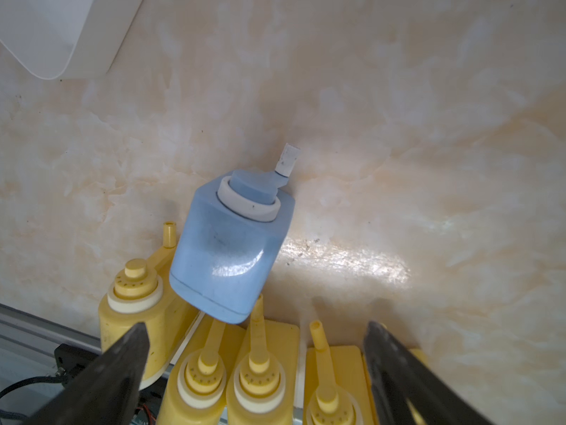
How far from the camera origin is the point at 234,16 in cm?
15.8

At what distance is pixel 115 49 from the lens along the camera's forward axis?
17.1 centimetres

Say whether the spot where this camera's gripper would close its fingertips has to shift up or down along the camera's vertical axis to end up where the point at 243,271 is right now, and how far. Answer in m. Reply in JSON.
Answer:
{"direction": "up", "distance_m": 0.019}

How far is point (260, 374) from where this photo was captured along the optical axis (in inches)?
6.05

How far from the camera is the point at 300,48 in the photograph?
0.160 m

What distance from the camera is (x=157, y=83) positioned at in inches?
7.01

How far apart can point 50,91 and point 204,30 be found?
0.162 meters

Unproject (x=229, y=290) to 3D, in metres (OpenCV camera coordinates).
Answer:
(-0.030, 0.039, 0.127)

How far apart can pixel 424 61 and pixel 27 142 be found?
1.152 ft

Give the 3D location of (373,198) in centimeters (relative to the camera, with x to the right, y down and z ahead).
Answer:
(6.4, -1.0, 18.2)

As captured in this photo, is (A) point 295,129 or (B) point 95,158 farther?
(B) point 95,158

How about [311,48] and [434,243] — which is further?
[434,243]

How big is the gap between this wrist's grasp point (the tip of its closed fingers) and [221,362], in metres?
0.101

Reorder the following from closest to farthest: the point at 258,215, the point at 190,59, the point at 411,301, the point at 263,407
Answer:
the point at 258,215 < the point at 263,407 < the point at 190,59 < the point at 411,301

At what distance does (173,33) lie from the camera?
0.166 meters

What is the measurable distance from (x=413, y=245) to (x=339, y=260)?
2.09 inches

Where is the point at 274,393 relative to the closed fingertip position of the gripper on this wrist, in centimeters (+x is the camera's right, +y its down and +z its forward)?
(0.4, 5.8, 5.7)

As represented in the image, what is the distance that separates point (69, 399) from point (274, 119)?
0.168m

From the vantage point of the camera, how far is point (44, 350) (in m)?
0.298

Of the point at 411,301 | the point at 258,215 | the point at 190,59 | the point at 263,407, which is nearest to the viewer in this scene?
the point at 258,215

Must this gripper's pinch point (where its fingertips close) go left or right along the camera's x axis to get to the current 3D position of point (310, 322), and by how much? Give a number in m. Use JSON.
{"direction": "right", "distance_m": 0.032}

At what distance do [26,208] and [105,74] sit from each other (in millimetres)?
184

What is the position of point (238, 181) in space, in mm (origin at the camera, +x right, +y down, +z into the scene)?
(-24, -15, 122)

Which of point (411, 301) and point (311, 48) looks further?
point (411, 301)

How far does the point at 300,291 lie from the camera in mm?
213

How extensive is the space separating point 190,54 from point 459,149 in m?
0.196

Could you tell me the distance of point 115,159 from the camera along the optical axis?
202mm
